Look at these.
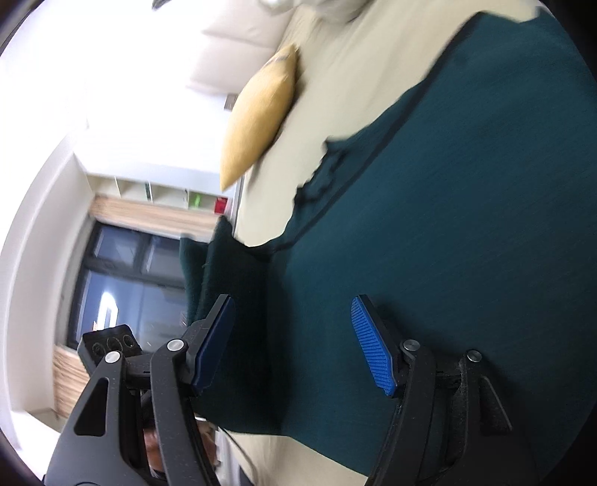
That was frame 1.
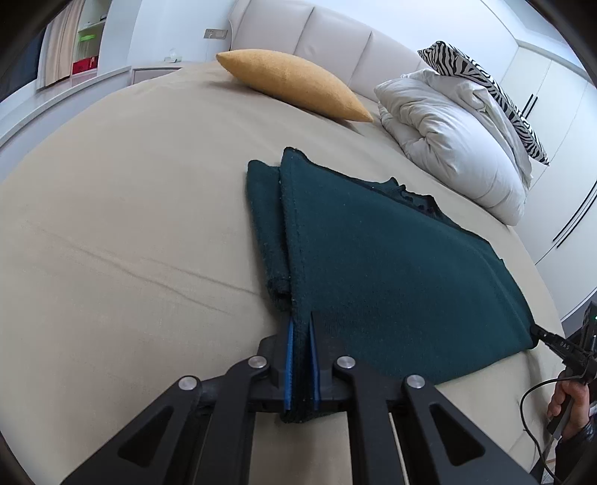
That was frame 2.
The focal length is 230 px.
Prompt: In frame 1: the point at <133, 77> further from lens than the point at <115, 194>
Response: no

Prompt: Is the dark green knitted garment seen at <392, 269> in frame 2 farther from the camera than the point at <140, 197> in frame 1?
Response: no

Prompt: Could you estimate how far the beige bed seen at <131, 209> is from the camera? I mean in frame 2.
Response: 0.14 meters

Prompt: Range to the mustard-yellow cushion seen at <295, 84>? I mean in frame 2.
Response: 0.42 meters

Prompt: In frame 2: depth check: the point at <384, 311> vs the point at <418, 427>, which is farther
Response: the point at <384, 311>

